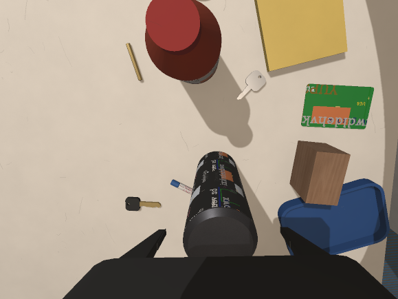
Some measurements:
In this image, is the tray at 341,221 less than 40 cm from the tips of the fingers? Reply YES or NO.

YES

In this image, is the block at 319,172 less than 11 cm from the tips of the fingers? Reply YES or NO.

NO

